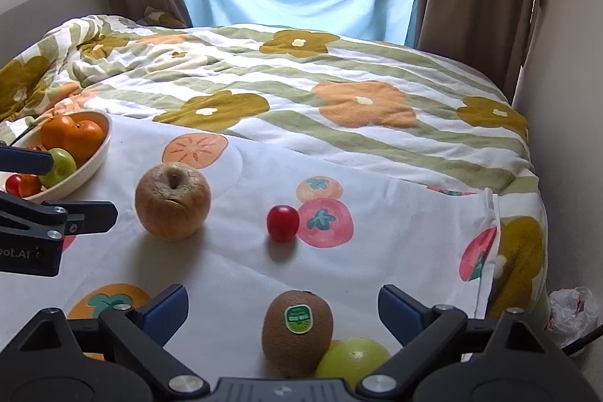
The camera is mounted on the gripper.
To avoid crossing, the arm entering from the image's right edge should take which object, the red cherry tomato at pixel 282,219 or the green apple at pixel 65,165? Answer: The red cherry tomato
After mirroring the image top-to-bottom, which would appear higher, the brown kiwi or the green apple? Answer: The brown kiwi
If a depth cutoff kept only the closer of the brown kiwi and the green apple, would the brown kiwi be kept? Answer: Yes
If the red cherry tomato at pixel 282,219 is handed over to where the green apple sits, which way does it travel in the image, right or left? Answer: Left
